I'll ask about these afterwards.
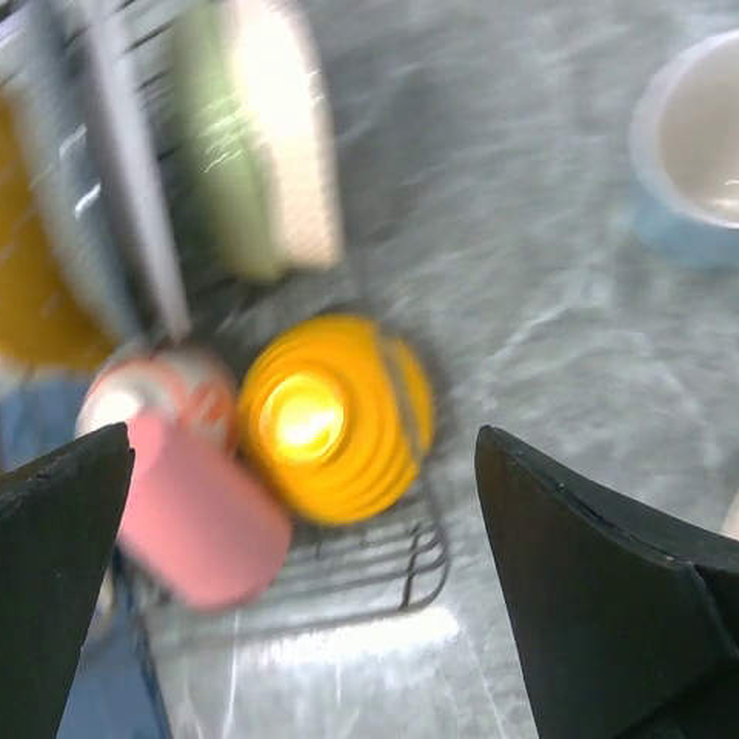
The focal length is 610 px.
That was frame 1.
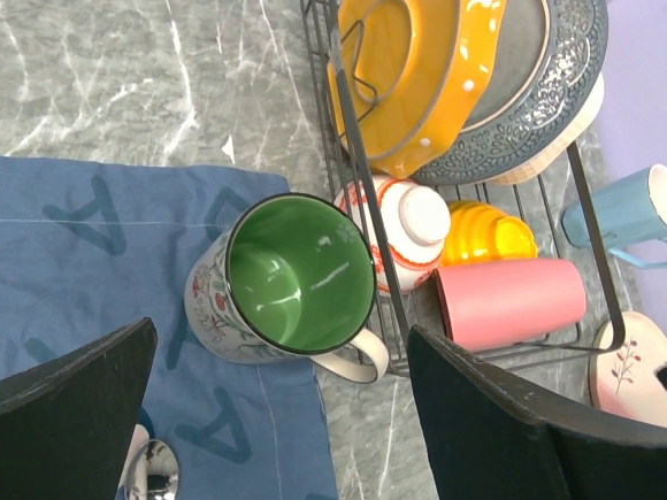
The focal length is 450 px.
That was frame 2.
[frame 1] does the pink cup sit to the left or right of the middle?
Left
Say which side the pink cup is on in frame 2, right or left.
Right
